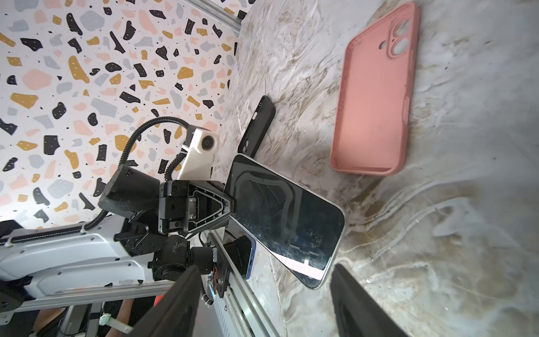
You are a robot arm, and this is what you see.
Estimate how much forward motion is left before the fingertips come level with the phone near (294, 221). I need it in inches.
2.8 in more.
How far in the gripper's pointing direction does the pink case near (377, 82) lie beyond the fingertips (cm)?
14.7 cm more.
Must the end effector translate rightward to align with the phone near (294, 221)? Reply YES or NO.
YES
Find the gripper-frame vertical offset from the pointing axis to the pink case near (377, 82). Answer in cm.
You'd move 7.3 cm up.
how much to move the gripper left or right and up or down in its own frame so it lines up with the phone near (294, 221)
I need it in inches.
Go 1.1 in right and 1.3 in down.
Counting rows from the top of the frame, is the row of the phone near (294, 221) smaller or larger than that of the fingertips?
The row number is smaller for the phone near (294, 221).
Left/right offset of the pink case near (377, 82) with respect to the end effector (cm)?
Best guess: 11.7 cm right.
